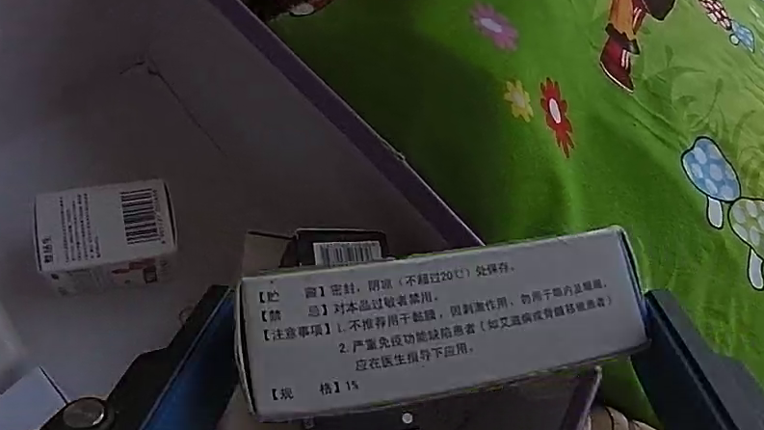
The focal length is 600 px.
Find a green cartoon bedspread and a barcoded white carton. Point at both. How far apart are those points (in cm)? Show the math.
Green cartoon bedspread: at (621, 26), depth ≈ 35.9 cm
Barcoded white carton: at (402, 331), depth ≈ 9.3 cm
Gap across the image ≈ 15.7 cm
Depth gap = 35.9 - 9.3 = 26.6 cm
Straight-line distance = sqrt(gap across the image^2 + depth gap^2) = sqrt(15.7^2 + 26.6^2) = 30.9 cm
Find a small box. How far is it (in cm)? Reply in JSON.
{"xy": [102, 234], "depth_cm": 23.9}
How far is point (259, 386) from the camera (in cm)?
8.3
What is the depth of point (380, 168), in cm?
23.7
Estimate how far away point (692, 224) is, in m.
0.285
